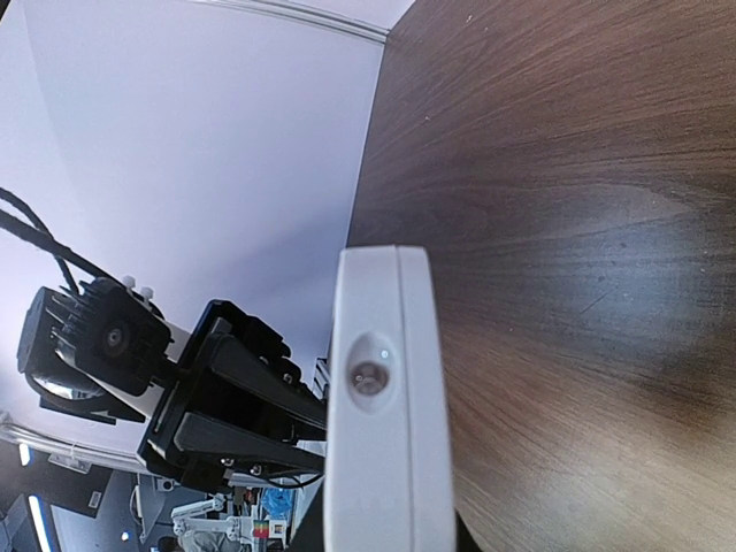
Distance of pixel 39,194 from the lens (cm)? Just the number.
57.8
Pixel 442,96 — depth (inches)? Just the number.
17.2
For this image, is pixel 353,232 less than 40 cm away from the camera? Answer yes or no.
no
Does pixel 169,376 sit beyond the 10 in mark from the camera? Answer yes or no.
no
